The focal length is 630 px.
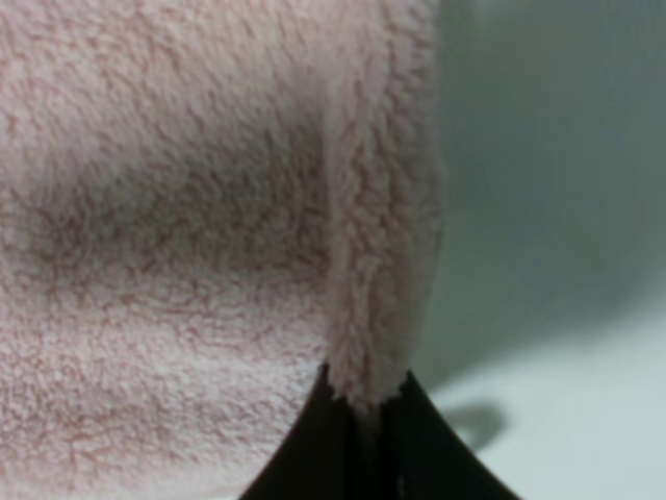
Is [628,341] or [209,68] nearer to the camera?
[209,68]

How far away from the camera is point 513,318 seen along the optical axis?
0.122m

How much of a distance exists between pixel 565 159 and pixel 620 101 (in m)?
0.012

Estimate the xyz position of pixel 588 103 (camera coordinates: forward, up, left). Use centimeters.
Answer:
(10.3, 2.4, -4.1)

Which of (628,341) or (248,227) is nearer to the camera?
(248,227)

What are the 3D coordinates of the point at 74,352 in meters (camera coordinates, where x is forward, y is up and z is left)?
(0.107, -0.016, 0.044)

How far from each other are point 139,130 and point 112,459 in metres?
0.061

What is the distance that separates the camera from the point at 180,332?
0.339 ft

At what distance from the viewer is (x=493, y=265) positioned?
11.6cm

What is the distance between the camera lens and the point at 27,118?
0.294 feet

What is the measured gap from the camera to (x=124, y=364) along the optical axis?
4.20 inches

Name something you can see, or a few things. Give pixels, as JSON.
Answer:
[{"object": "towel", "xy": [380, 261]}]

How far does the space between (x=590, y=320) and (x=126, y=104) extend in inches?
3.58

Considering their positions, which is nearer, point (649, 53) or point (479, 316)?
point (649, 53)

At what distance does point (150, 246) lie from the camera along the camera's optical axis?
98 mm

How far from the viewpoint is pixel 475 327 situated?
123 millimetres

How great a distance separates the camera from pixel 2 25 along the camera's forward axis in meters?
0.085
